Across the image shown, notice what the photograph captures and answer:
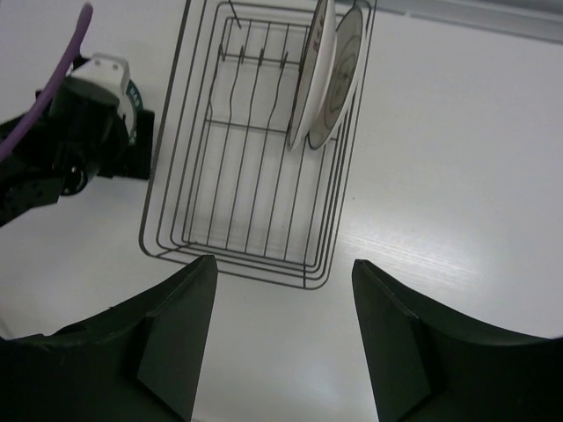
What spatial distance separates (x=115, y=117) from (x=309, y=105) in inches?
8.34

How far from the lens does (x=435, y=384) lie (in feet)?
0.225

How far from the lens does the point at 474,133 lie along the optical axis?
20.12 inches

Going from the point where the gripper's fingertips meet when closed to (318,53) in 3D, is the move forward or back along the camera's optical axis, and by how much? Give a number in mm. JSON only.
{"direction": "forward", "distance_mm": 201}

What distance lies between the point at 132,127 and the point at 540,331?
62.6 centimetres

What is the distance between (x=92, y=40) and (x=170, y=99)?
0.589ft

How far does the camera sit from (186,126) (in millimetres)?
557

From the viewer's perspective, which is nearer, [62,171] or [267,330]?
[62,171]

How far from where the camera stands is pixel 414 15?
0.533m

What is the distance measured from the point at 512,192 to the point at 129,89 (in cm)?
58.4

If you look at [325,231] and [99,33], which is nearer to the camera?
[325,231]

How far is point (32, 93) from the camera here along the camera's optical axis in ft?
1.942

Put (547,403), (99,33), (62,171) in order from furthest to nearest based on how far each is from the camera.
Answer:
1. (99,33)
2. (62,171)
3. (547,403)

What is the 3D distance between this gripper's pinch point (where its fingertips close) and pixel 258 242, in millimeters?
388

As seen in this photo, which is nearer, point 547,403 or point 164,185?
point 547,403

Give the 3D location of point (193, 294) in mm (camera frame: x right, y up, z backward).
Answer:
(-31, -27, -115)

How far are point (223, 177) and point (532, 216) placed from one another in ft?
1.521

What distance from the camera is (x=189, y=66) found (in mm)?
560

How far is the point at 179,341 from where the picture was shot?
0.101 m

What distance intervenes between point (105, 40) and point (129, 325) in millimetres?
659

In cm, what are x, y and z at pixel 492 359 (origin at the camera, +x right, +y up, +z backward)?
(3.0, -2.1, -5.0)

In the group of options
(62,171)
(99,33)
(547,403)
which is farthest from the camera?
(99,33)

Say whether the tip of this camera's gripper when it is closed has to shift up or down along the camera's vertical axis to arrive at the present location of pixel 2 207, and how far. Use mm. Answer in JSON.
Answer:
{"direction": "up", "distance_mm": 29}

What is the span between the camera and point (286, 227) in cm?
53.0

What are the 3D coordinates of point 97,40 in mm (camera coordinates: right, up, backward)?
(-324, 298, -582)

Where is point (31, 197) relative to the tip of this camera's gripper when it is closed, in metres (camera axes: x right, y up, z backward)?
(-0.241, 0.039, -0.177)

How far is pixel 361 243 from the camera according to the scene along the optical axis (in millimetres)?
519
